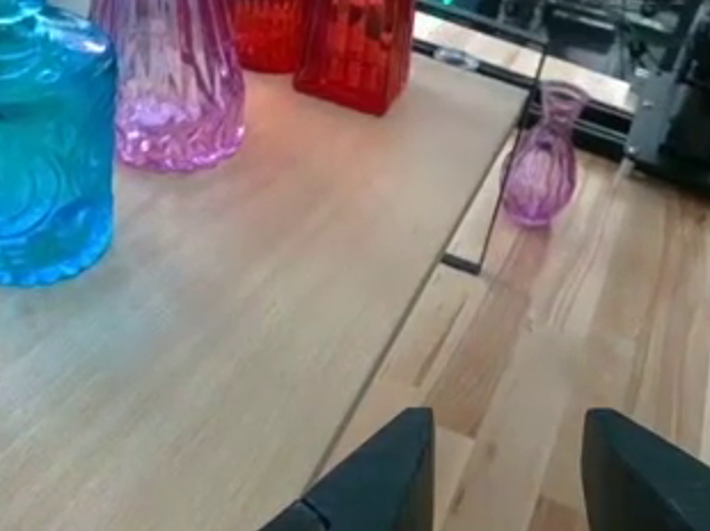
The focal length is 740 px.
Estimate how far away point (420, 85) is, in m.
0.43
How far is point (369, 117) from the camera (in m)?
0.39
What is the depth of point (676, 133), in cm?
68.5
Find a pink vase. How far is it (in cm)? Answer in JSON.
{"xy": [541, 179], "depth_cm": 58.1}
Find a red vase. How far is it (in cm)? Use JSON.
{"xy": [363, 12], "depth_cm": 36.3}
